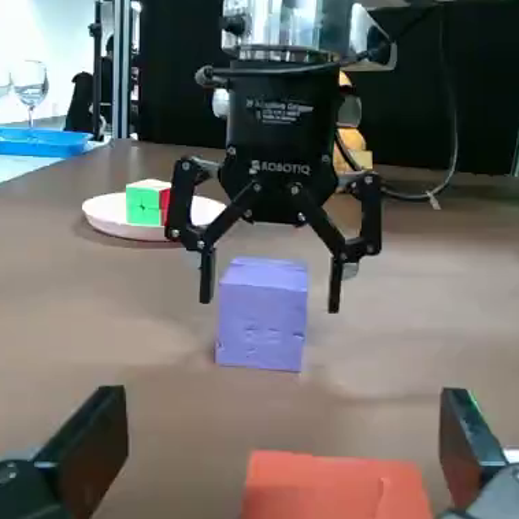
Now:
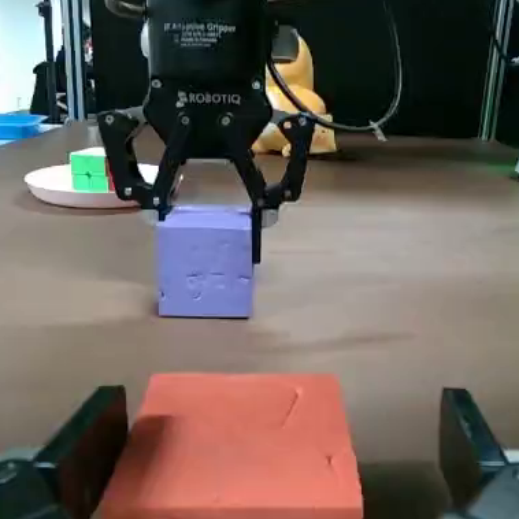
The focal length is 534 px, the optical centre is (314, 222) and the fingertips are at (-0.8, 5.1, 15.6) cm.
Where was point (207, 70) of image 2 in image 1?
[287, 141]
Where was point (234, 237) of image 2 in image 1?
[291, 297]
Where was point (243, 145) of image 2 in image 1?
[313, 210]
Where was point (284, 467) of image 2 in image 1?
out of view
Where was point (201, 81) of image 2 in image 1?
[276, 153]
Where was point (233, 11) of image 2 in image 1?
[312, 92]
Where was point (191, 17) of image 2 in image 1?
[273, 96]
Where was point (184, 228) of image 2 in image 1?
[244, 285]
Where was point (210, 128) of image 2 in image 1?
[283, 192]
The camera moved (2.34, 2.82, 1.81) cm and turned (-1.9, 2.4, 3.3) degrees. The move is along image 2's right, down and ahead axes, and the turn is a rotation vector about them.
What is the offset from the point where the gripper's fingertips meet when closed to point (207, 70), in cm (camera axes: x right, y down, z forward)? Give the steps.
Match in image 1: (287, 141)
Lens distortion: small
Without the rotation = (287, 141) rotated by (1.9, -2.4, -3.3) degrees = (259, 125)
Shift in y = 125 - 70 = 55 px
Pixels from centre = 125 - 222 = -97 px
Depth = (focal length * move down - pixels from centre * move ahead) / shift = (534 * 2.82 - (-97) * 1.81) / 55 = (1505.88 - (-175.57)) / 55 = 1681.45 / 55 = 30.6 cm
Right of the camera = (x - centre x) * depth / focal length = (207 - 314) * 30.6 / 534 = -6.1 cm
Down from the camera = (y - centre y) * depth / focal length = (70 - 222) * 30.6 / 534 = -8.7 cm
Offset = (right, down, depth) - fingertips = (-6.1, -8.7, 30.6) - (-0.8, 5.1, 15.6) = (-5.3, -13.8, 15.0) cm
Between the fingers? no
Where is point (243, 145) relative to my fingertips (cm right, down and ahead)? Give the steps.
Match in image 1: (313, 210)
Lens distortion: small
Without the rotation = (313, 210) rotated by (1.9, -2.4, -3.3) degrees = (289, 193)
Shift in y = 193 - 145 = 48 px
Pixels from centre = 193 - 222 = -29 px
Depth = (focal length * move down - pixels from centre * move ahead) / shift = (534 * 2.82 - (-29) * 1.81) / 48 = (1505.88 - (-52.49)) / 48 = 1558.37 / 48 = 32.5 cm
Right of the camera = (x - centre x) * depth / focal length = (243 - 314) * 32.5 / 534 = -4.3 cm
Down from the camera = (y - centre y) * depth / focal length = (145 - 222) * 32.5 / 534 = -4.7 cm
Offset = (right, down, depth) - fingertips = (-4.3, -4.7, 32.5) - (-0.8, 5.1, 15.6) = (-3.5, -9.8, 16.9) cm
Between the fingers? no
